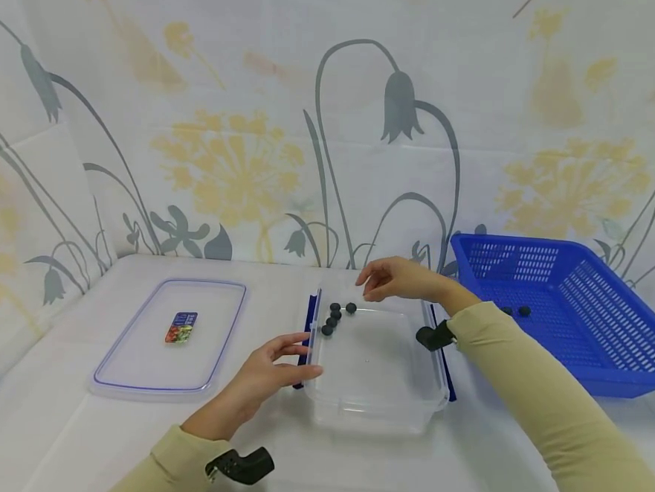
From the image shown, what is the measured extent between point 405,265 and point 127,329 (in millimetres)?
453

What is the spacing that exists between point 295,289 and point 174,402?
28.5cm

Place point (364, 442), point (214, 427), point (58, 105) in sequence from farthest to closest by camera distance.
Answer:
point (58, 105) > point (364, 442) > point (214, 427)

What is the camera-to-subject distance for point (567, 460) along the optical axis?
0.943ft

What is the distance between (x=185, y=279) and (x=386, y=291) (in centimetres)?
41.0

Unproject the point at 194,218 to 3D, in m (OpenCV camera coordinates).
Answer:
(-0.258, -0.060, 0.708)

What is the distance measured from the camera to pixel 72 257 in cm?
62.0

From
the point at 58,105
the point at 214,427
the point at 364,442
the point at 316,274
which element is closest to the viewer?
the point at 214,427

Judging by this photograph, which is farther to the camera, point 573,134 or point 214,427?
point 573,134

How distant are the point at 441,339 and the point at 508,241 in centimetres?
37.3

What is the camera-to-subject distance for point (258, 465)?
36.1 centimetres

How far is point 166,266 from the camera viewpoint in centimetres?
74.7

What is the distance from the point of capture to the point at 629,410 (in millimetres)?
491

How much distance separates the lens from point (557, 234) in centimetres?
70.7

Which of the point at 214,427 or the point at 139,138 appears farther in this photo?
the point at 139,138

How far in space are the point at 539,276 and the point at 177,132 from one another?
75.8cm

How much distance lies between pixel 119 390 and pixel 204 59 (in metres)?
0.527

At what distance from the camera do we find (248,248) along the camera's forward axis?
75.4 cm

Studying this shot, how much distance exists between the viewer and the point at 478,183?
25.15 inches

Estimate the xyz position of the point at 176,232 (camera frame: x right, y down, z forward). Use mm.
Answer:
(-304, -31, 731)

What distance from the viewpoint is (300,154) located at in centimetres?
60.7

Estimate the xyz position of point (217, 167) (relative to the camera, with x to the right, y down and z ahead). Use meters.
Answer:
(-0.192, -0.152, 0.633)

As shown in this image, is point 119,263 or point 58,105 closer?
point 58,105
